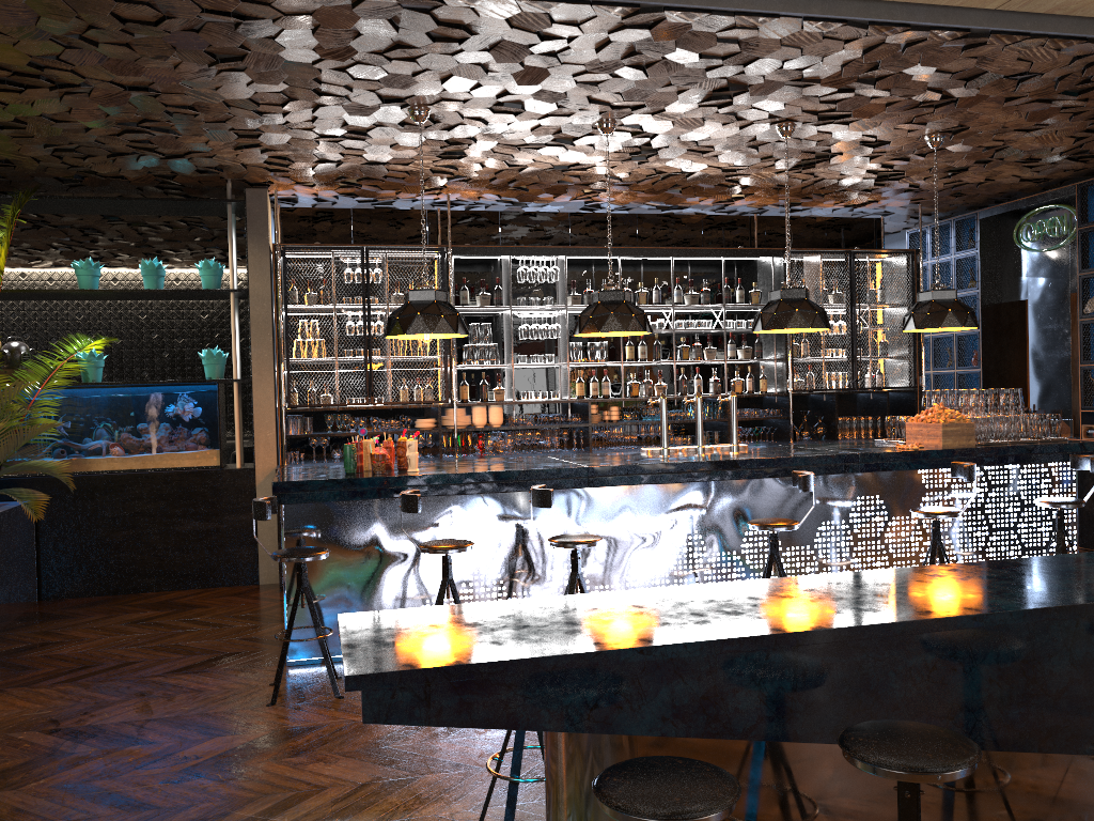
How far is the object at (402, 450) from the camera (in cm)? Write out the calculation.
Edge pixels: (403, 428), (405, 471)
Real span ≈ 28.8 cm
Span in pixels = sqrt((405 - 403)^2 + (471 - 428)^2) = 43 px
Focal length ≈ 950 px
Depth = focal length * real span / span in pixels = 950 * 28.8 / 43 = 636.3 cm
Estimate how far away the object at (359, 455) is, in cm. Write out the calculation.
Edge pixels: (359, 437), (358, 474)
Real span ≈ 24.8 cm
Span in pixels = sqrt((359 - 358)^2 + (474 - 437)^2) = 37 px
Depth = focal length * real span / span in pixels = 950 * 24.8 / 37 = 636.8 cm
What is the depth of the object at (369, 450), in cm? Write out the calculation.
Edge pixels: (373, 437), (364, 476)
Real span ≈ 26.8 cm
Span in pixels = sqrt((373 - 364)^2 + (476 - 437)^2) = 40 px
Depth = focal length * real span / span in pixels = 950 * 26.8 / 40 = 636.5 cm
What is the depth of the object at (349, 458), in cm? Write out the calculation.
Edge pixels: (349, 442), (350, 475)
Real span ≈ 21.5 cm
Span in pixels = sqrt((350 - 349)^2 + (475 - 442)^2) = 33 px
Depth = focal length * real span / span in pixels = 950 * 21.5 / 33 = 618.9 cm
